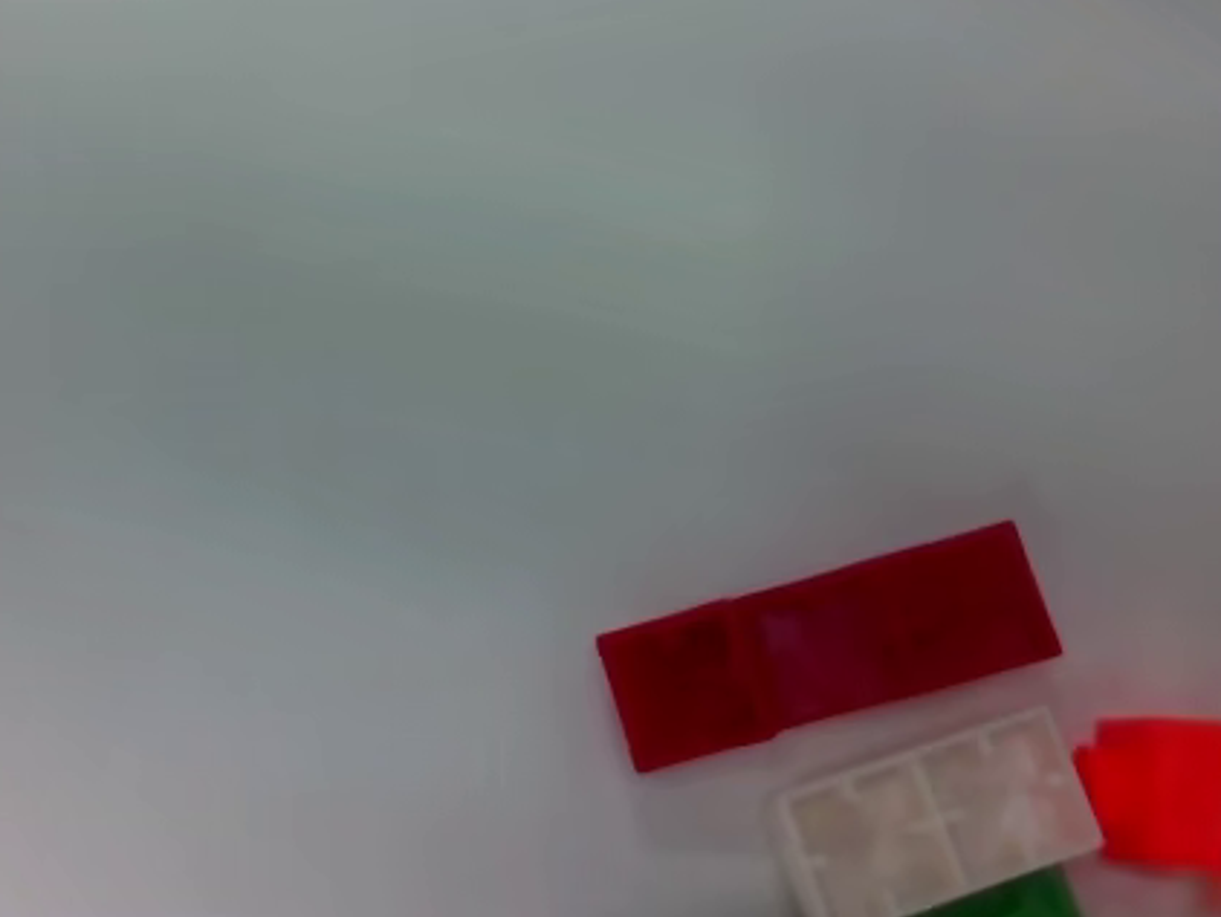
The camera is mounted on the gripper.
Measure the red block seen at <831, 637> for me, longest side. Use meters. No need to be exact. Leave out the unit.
0.05

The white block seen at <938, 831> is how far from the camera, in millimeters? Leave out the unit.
192

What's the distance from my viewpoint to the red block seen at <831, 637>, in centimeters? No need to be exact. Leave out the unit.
20

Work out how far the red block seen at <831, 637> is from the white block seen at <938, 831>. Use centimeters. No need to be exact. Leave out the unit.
2

